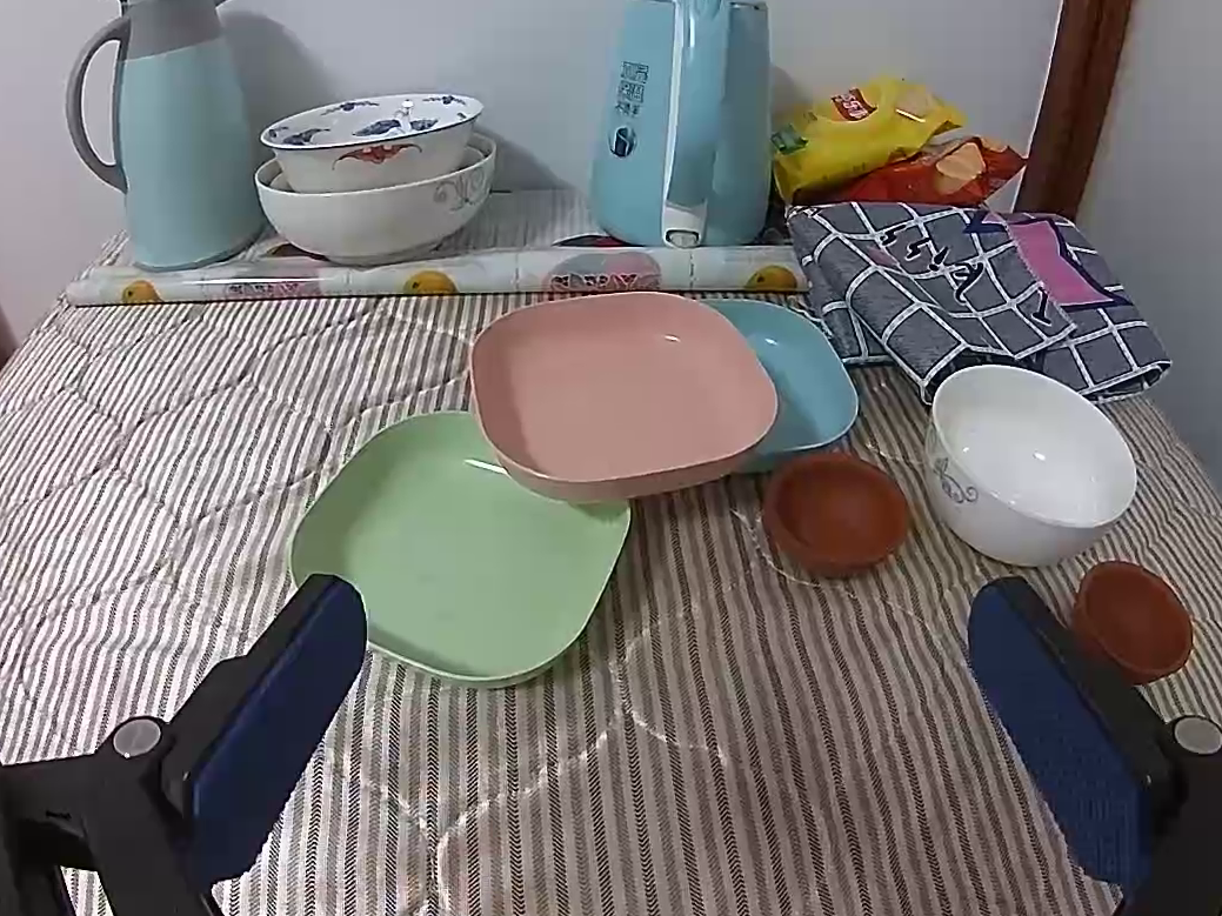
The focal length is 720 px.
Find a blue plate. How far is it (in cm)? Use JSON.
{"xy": [798, 367], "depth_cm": 44.9}
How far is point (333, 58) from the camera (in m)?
0.562
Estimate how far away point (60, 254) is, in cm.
59.7
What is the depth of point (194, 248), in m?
0.499
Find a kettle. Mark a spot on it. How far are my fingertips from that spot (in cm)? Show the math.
Where the fingertips would meet: pixel (667, 557), depth: about 13.1 cm
Kettle: pixel (685, 112), depth: about 44.5 cm
Ahead = object depth - fingertip depth = 44.5 - 13.1 = 31.4 cm
Right of the fingertips: about 1.1 cm
Down from the fingertips: about -20.1 cm
Distance = sqrt(ahead^2 + right^2 + down^2) = sqrt(31.4^2 + 1.1^2 + (-20.1)^2) = 37.3 cm
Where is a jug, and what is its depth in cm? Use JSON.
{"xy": [167, 125], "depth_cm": 44.1}
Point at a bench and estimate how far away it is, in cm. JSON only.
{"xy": [681, 849], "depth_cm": 22.6}
